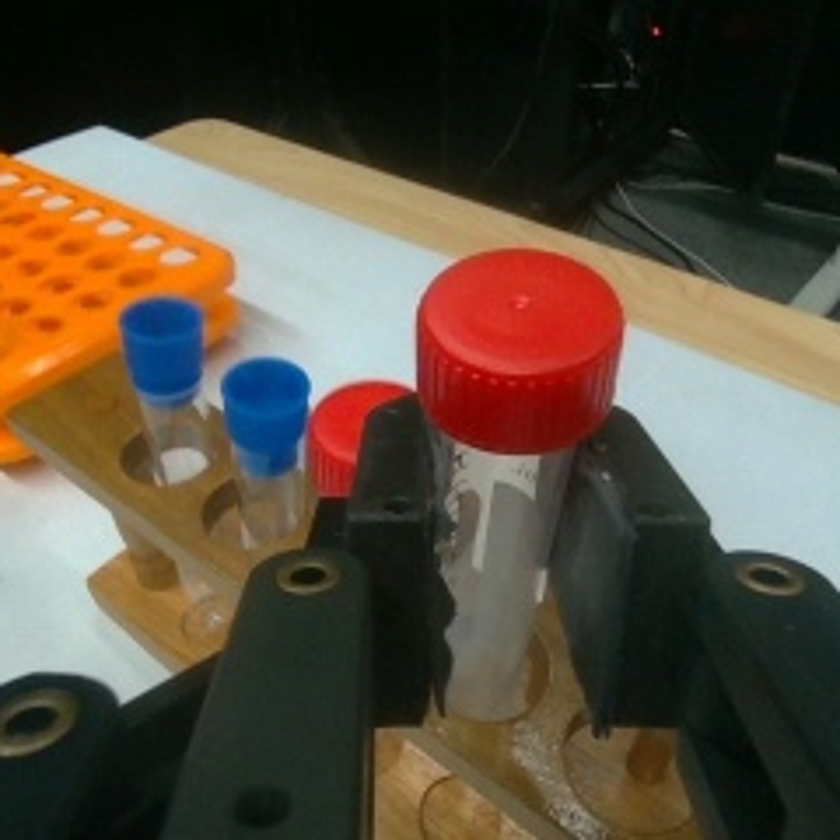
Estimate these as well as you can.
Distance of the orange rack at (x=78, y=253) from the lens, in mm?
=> 341
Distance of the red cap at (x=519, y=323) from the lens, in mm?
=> 73
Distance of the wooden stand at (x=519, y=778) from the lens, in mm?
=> 121
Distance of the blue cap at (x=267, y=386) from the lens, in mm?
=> 140
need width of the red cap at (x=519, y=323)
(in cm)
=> 1.9
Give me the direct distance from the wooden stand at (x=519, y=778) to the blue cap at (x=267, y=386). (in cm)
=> 7.9
